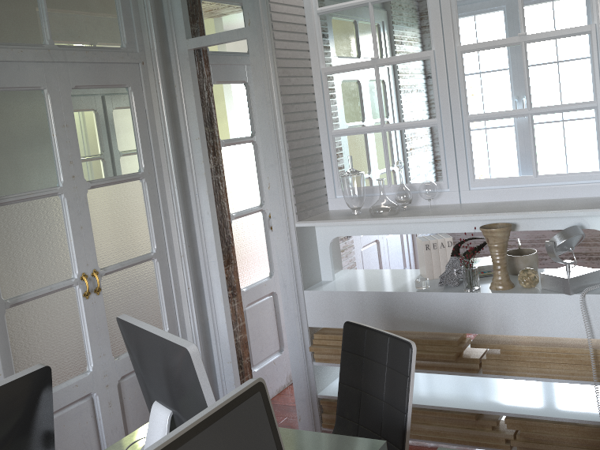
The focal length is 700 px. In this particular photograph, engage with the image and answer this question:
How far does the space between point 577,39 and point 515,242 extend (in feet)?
13.0

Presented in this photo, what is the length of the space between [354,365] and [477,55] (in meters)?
1.57

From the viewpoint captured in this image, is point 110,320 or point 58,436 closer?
point 58,436

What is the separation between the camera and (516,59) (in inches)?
123

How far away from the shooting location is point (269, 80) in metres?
3.37

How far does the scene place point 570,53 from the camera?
118 inches

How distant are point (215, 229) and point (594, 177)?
191 centimetres

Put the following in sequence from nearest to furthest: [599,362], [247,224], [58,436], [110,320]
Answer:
[599,362] → [58,436] → [110,320] → [247,224]

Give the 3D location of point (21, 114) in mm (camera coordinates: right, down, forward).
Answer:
(-1166, -464, 2973)

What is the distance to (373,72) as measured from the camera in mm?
3490

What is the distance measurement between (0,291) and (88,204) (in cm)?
57

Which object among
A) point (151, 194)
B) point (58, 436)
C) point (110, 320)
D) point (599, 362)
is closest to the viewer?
point (599, 362)

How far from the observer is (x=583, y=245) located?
21.0 ft

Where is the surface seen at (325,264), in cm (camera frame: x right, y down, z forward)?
(13, 21, 365)

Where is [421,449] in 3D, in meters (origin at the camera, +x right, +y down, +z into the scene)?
(0.61, 1.12, 3.54)

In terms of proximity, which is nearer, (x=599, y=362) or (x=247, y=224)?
(x=599, y=362)

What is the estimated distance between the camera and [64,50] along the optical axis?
3.15 meters

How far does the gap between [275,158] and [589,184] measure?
1467 mm

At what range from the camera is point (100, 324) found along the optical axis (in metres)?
3.29

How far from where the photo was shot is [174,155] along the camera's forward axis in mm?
3640

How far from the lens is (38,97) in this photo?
3043mm

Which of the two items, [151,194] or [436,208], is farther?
[151,194]

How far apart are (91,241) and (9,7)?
1.07 m
